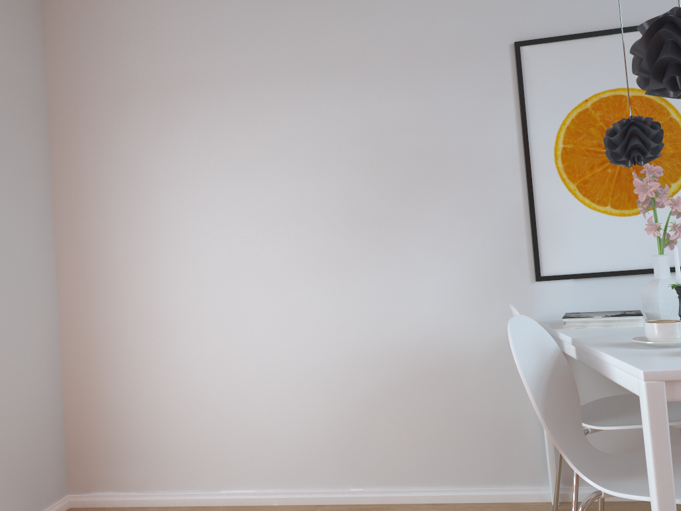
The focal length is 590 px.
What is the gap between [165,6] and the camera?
2.88m

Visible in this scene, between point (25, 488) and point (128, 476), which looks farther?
point (128, 476)

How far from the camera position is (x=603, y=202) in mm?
2508

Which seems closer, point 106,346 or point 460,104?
point 460,104

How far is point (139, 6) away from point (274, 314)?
1.65 meters

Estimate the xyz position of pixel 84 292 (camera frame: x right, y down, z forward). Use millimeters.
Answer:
(-1170, 214, 2898)

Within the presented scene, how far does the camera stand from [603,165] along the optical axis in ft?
8.25

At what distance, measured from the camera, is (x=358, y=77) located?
2.71m

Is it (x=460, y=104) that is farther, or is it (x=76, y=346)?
(x=76, y=346)

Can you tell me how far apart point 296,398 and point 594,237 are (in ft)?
4.88

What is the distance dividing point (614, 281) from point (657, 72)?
0.98 metres

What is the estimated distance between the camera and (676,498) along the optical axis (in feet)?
4.36

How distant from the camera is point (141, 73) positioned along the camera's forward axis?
289 centimetres

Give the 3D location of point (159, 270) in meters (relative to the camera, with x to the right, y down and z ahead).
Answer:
(-0.79, 0.10, 2.84)

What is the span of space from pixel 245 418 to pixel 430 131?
5.14 feet

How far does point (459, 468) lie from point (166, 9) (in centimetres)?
254

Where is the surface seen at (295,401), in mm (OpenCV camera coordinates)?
(-125, 701, 2709)

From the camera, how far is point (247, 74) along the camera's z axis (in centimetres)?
280

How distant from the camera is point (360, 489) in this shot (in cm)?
265

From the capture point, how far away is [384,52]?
2.69 metres

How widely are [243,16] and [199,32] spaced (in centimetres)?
23
